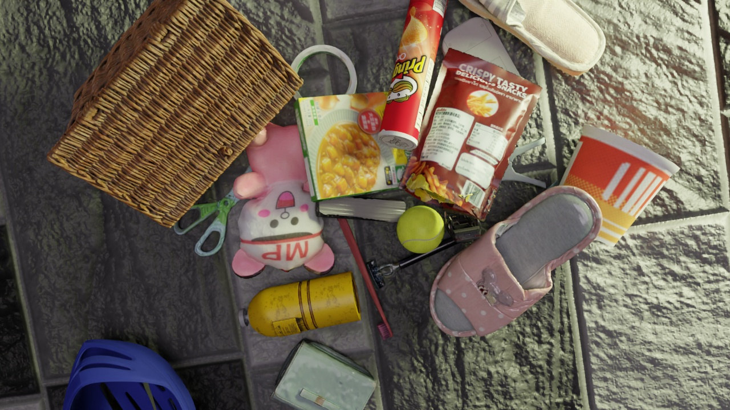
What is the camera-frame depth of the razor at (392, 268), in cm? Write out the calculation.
Edges: (373, 282), (450, 237)
Physical size parallel to the image plane ≈ 12.6 cm
Size in pixels = √((450 - 373)² + (282 - 237)²) = 89 px
Focal length ≈ 520 px
Depth = focal length × physical size / size in pixels = 520 × 12.6 / 89 = 73.6 cm
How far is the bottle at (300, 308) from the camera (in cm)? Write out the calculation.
Edges: (240, 320), (357, 296)
Physical size parallel to the image plane ≈ 16.6 cm
Size in pixels = √((357 - 240)² + (320 - 296)²) = 119 px
Depth = focal length × physical size / size in pixels = 520 × 16.6 / 119 = 72.5 cm
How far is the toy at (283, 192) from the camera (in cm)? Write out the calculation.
Edges: (282, 126), (283, 271)
Physical size parallel to the image plane ≈ 19.6 cm
Size in pixels = √((283 - 282)² + (271 - 126)²) = 145 px
Depth = focal length × physical size / size in pixels = 520 × 19.6 / 145 = 70.3 cm
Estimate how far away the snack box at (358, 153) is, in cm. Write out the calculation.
Edges: (343, 94), (361, 195)
Physical size parallel to the image plane ≈ 13.6 cm
Size in pixels = √((361 - 343)² + (195 - 94)²) = 103 px
Depth = focal length × physical size / size in pixels = 520 × 13.6 / 103 = 68.7 cm
